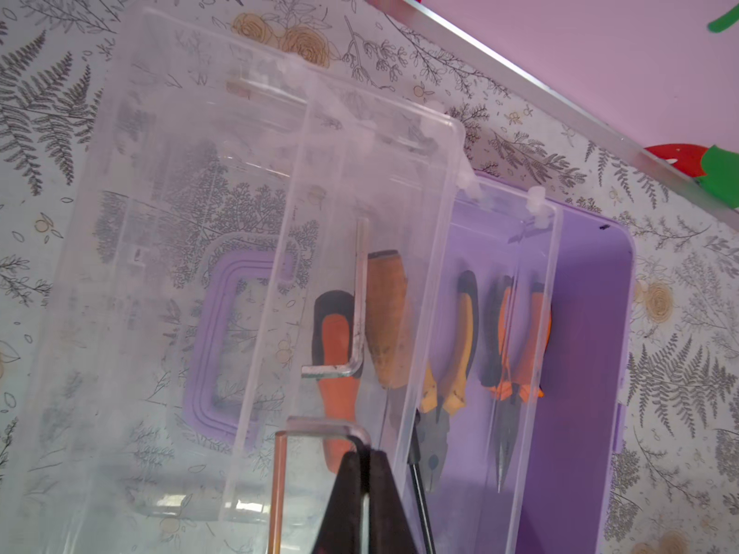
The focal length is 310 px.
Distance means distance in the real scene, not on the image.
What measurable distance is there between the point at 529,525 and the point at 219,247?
33.3 centimetres

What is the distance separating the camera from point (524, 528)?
0.862 feet

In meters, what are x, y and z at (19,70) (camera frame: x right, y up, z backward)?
(-0.229, 0.127, -0.206)

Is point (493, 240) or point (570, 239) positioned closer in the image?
point (570, 239)

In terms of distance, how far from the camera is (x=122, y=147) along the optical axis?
21.7 centimetres

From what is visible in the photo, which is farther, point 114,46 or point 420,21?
point 420,21

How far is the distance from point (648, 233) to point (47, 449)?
541 mm

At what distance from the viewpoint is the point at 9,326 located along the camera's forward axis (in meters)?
0.194

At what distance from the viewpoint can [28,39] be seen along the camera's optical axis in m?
0.209

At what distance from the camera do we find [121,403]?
205mm

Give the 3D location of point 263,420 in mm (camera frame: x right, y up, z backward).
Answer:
(-79, -101, -226)

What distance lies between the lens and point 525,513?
265 millimetres

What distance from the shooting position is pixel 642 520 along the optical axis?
0.304 metres

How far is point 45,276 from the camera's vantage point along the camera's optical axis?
20.0 cm

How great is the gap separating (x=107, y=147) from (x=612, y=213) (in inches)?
17.32

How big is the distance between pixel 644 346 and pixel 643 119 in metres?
0.217

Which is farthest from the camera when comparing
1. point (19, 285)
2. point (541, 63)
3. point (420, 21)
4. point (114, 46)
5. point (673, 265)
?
point (673, 265)
